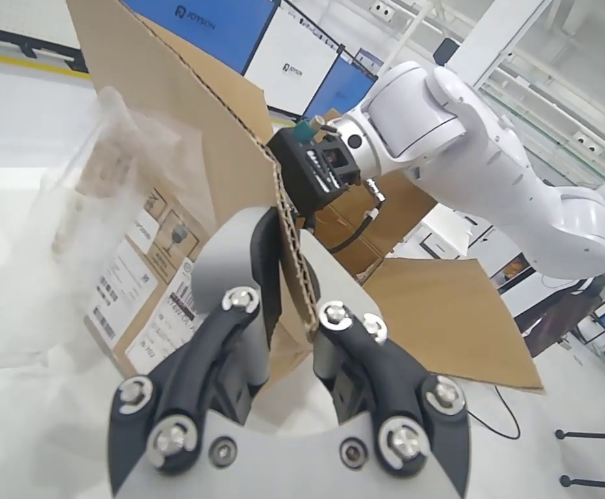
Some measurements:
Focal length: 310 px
Question: Let me know how far beyond point (51,158) point (267,13) sits along the viewing direction. Measure in m. No need to be exact.
Answer: Subtracting the depth of point (51,158) from that of point (267,13) gives 1.3m.

Question: Let me know how far beyond point (322,88) point (596,79) sits along the viewing direction. Measure in m. No need to be exact.
Answer: Subtracting the depth of point (322,88) from that of point (596,79) gives 2.7m.

Question: Let me know how far beyond point (513,39) point (565,46) sits along the viewing direction. Measure in m. No need to be exact.
Answer: Subtracting the depth of point (513,39) from that of point (565,46) gives 1.3m.

